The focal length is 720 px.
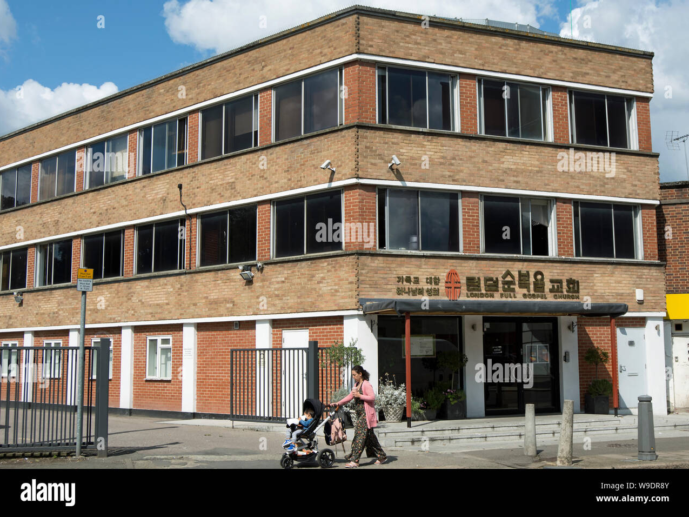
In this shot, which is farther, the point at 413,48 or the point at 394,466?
the point at 413,48

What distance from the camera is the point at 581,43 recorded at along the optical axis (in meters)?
21.7

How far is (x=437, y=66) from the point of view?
65.6ft

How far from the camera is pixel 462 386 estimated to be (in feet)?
63.5

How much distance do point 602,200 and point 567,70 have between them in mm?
4031

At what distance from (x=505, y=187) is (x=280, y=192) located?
248 inches

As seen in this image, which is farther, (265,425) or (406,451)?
(265,425)

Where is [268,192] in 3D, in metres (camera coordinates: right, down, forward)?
(-2.17, -1.87, 20.66)

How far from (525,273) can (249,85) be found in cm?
975

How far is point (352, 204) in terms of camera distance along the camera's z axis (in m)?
18.7

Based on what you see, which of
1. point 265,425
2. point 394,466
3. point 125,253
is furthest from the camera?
point 125,253

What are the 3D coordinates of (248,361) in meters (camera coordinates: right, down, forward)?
(-2.55, 2.73, 19.22)

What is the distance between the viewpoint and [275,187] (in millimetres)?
20501

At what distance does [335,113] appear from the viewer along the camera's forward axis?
1950cm

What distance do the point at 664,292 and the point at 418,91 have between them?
383 inches

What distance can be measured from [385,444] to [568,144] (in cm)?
1087

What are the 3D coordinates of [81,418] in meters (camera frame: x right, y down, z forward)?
(-4.79, 2.90, 13.17)

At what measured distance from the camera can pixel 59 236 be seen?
2710cm

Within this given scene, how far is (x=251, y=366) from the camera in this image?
19220 mm

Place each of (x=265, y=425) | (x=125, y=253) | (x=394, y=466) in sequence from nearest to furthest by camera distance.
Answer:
1. (x=394, y=466)
2. (x=265, y=425)
3. (x=125, y=253)

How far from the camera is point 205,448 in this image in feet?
48.8

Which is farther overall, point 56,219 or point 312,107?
point 56,219
